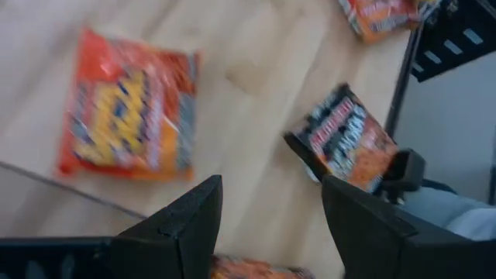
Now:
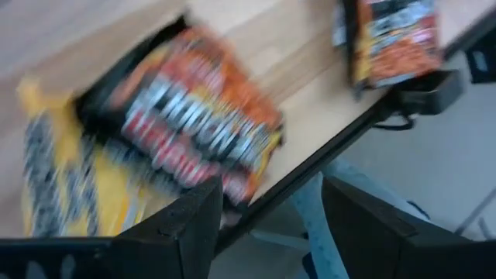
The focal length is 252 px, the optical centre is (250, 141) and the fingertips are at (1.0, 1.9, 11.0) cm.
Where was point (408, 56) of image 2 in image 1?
[370, 161]
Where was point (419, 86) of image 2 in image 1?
[391, 174]
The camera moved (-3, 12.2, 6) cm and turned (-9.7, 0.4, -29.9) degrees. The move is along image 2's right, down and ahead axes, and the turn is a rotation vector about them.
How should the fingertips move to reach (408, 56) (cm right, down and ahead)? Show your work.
Match in image 1: (370, 161)
Lens distortion: small
Corrected for the turn = (370, 161) rotated by (9.7, -0.4, 29.9) degrees = (351, 176)
Disparity in y = 176 - 56 = 120 px
Pixels from centre = 176 - 141 = 35 px
Depth = (focal length * move down - pixels from centre * move ahead) / disparity = (252 * 12.2 - 35 * 6) / 120 = (3074.4 - 210) / 120 = 2864.4 / 120 = 23.9 cm
Right of the camera: about 15.2 cm
Down from the camera: about -8.1 cm
From the fingertips = (right, down, depth) - fingertips = (15.2, -8.1, 23.9) - (1.0, 1.9, 11.0) = (14.2, -10.0, 12.9) cm
Is that point where the fingertips would close? no
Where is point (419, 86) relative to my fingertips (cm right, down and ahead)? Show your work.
Match in image 1: (391, 174)
Lens distortion: small
Corrected for the turn = (391, 174) rotated by (9.7, -0.4, 29.9) degrees = (361, 196)
Disparity in y = 196 - 86 = 110 px
Pixels from centre = 196 - 141 = 55 px
Depth = (focal length * move down - pixels from centre * move ahead) / disparity = (252 * 12.2 - 55 * 6) / 110 = (3074.4 - 330) / 110 = 2744.4 / 110 = 24.9 cm
Right of the camera: about 17.0 cm
Down from the camera: about -5.6 cm
From the fingertips = (right, down, depth) - fingertips = (17.0, -5.6, 24.9) - (1.0, 1.9, 11.0) = (16.0, -7.5, 13.9) cm
Is that point where the fingertips would close? no
